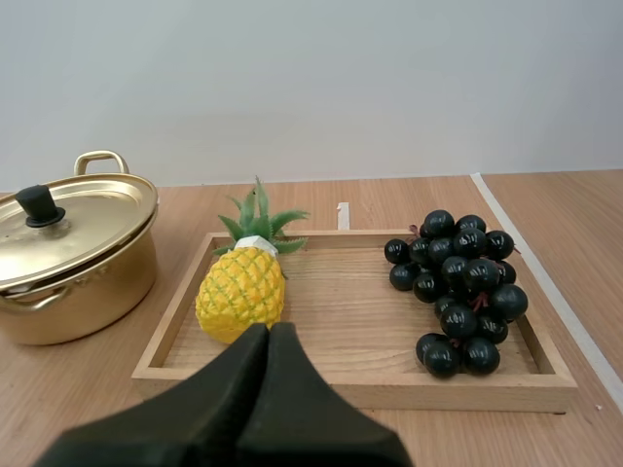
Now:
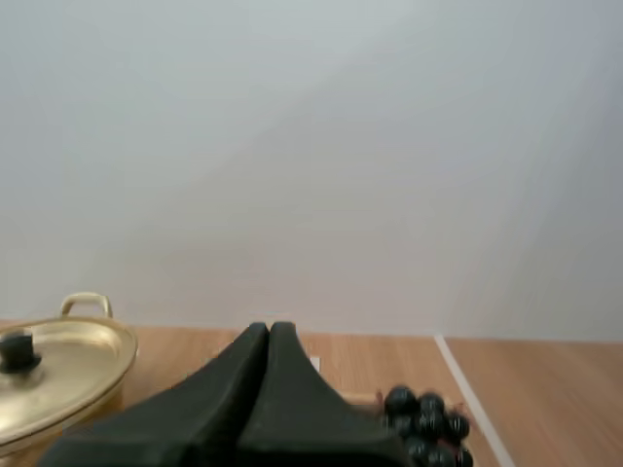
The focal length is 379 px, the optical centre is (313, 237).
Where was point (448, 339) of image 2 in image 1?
[485, 176]
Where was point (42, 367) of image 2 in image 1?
[67, 219]
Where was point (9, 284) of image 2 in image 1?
[24, 156]
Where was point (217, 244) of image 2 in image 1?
[227, 89]
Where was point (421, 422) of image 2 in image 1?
[462, 242]
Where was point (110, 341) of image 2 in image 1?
[130, 192]
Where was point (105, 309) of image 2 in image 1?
[121, 166]
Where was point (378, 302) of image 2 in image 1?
[408, 140]
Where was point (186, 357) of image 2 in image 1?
[213, 211]
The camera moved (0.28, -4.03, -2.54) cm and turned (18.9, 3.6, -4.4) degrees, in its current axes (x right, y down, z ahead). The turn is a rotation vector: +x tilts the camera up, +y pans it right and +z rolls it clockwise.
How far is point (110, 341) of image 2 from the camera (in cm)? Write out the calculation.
Match in image 1: (130, 192)
Lens distortion: small
Without the rotation = (130, 192) rotated by (-18.9, -3.6, 4.4) degrees = (97, 303)
Disparity in y = 303 - 341 = -38 px
Pixels from centre = 303 - 237 = 66 px
Depth = (focal length * move down - pixels from centre * move ahead) / disparity = (379 * (-4.03) - 66 * (-2.54)) / (-38) = (-1527.37 - (-167.64)) / (-38) = -1359.73 / (-38) = 35.8 cm
